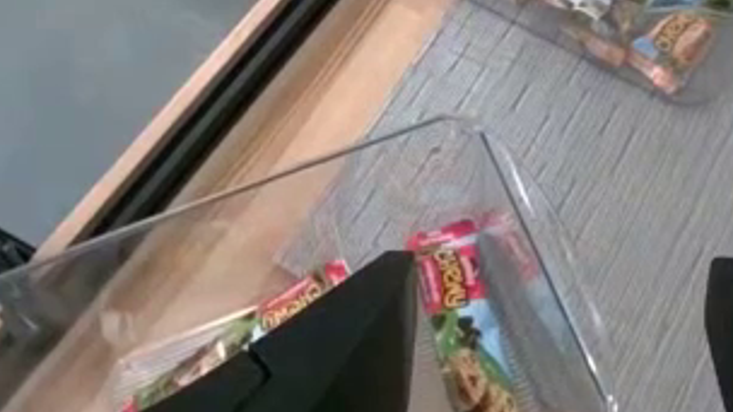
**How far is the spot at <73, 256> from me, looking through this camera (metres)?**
0.427 metres

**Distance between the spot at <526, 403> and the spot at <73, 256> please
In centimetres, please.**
23.9 centimetres

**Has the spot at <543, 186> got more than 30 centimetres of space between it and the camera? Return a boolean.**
true

